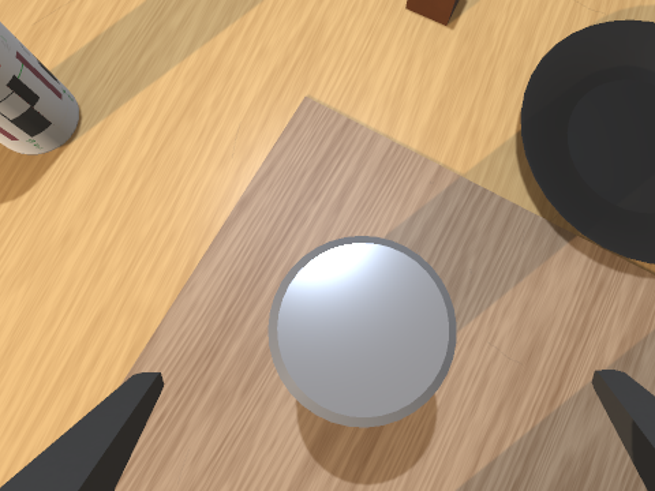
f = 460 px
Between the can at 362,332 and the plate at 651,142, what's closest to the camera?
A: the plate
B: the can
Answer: B
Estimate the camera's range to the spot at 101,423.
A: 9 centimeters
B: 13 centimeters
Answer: A
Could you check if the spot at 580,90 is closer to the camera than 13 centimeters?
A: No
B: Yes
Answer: A
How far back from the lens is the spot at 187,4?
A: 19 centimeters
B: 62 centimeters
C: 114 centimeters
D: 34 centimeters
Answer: D
